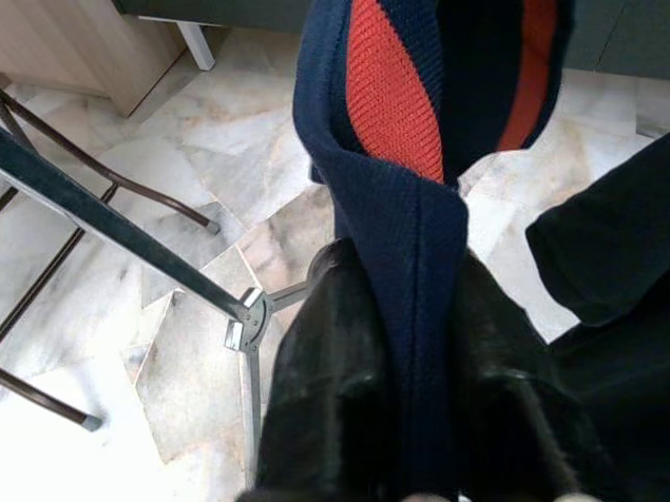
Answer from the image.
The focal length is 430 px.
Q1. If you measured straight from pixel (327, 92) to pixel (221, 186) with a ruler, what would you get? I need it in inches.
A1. 40.9 inches

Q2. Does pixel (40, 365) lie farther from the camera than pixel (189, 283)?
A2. yes

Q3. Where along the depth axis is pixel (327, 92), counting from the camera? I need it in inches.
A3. 2.8 inches

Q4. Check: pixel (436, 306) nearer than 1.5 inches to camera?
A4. no

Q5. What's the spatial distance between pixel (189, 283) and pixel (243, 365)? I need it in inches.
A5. 7.6 inches

